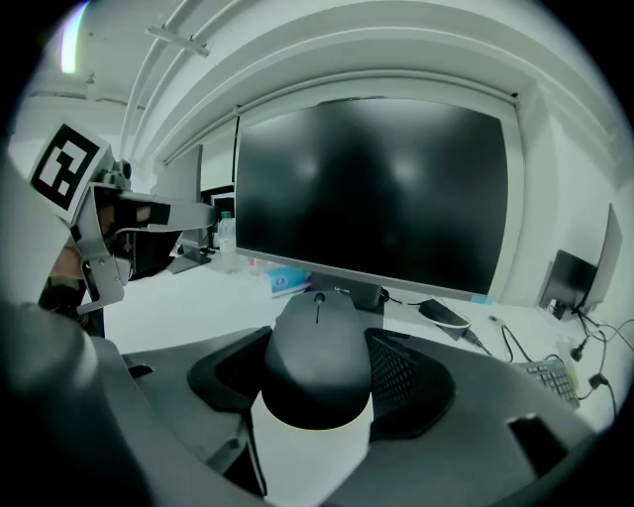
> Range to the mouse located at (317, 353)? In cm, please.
Depth: 6.6 cm.
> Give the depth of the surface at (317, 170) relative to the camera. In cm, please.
Around 23.5 cm.
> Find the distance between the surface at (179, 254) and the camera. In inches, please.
Approximately 25.1 in.
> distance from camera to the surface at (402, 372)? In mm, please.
About 50 mm.
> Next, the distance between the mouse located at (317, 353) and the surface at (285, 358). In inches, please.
Estimated: 0.6 in.
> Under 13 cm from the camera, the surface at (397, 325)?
no
